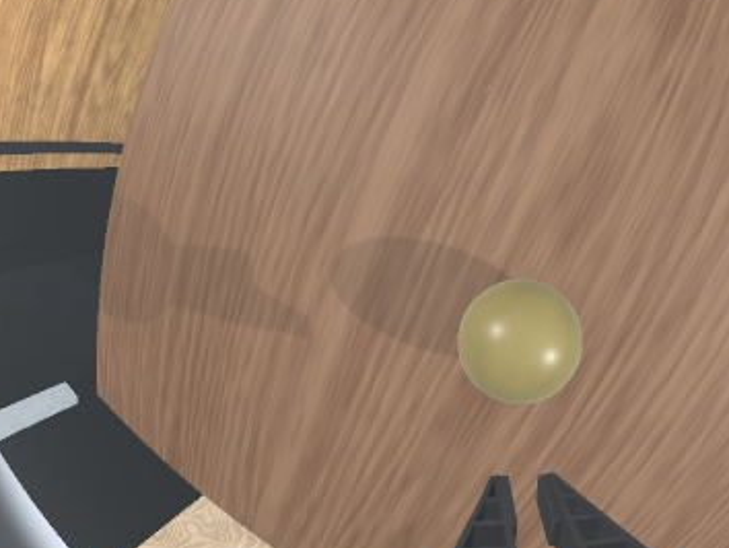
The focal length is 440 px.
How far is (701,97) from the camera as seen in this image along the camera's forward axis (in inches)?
4.65

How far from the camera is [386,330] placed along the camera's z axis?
7.36 inches

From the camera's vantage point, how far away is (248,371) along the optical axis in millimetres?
227

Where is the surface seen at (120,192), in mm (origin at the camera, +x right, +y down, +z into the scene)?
(-162, -55, 259)

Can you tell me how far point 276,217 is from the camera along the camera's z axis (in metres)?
0.204

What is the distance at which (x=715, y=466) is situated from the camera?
12.9cm

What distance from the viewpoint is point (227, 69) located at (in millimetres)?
208

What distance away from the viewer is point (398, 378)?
18.8cm

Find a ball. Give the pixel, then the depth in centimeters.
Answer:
[519, 340], 12.1 centimeters

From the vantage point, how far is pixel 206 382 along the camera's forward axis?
0.244 metres

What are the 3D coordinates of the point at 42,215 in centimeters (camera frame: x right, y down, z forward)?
(-192.7, -38.3, 213.8)
